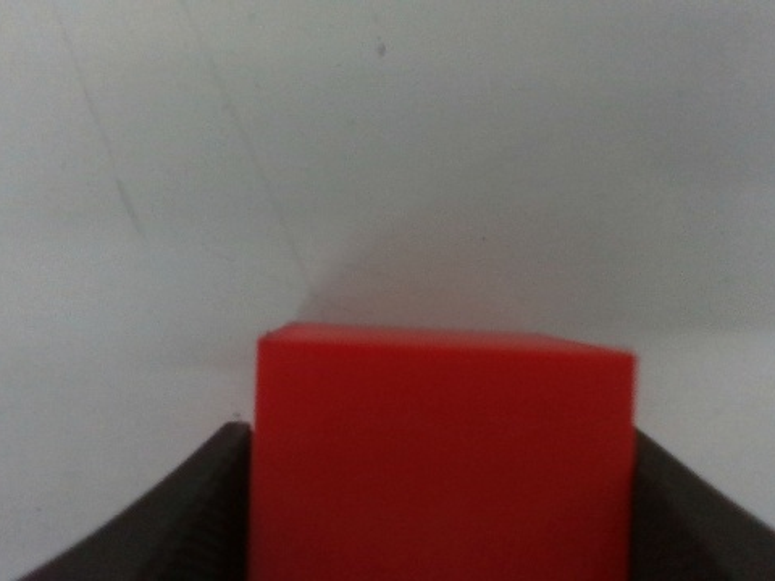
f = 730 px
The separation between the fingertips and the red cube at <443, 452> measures 2.3 centimeters.
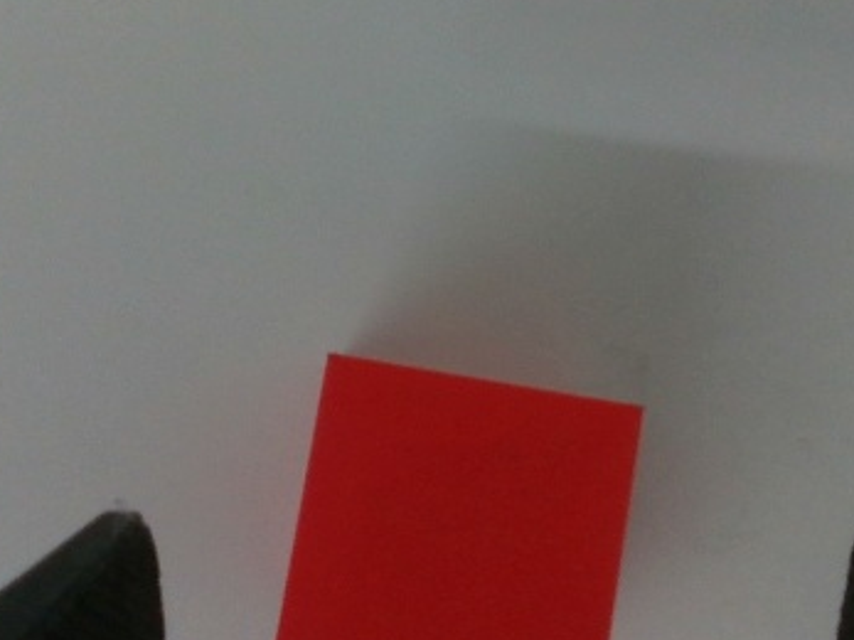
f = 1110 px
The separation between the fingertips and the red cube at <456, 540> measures 5.2 centimeters.
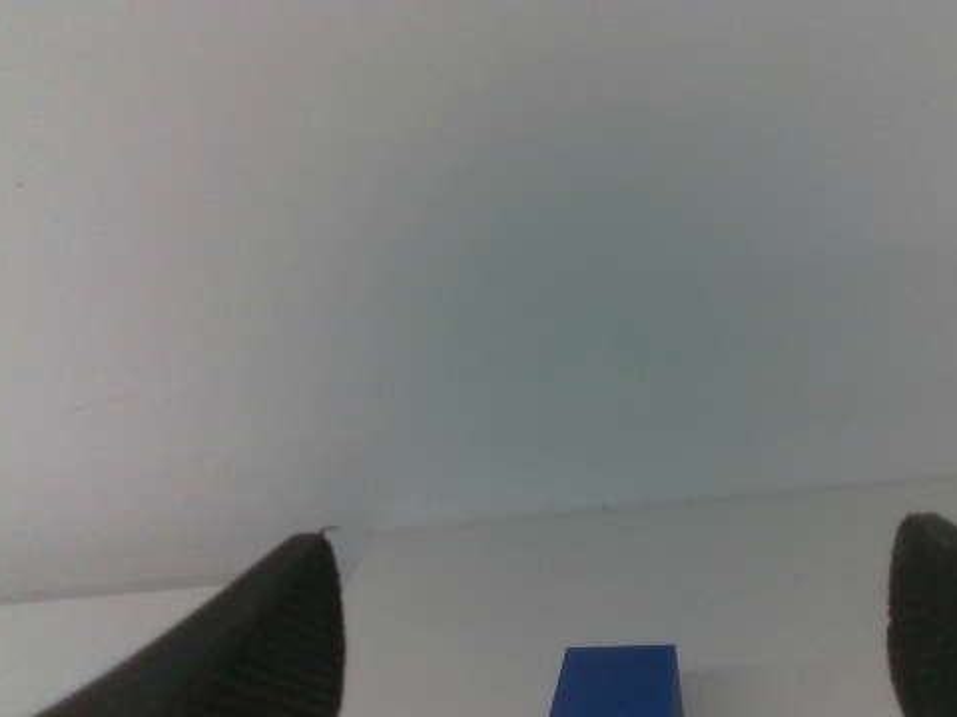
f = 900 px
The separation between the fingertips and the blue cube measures 28.4 centimeters.
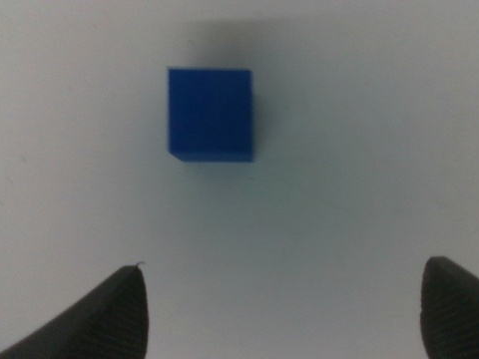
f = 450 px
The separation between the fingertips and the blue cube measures 16.2 centimeters.
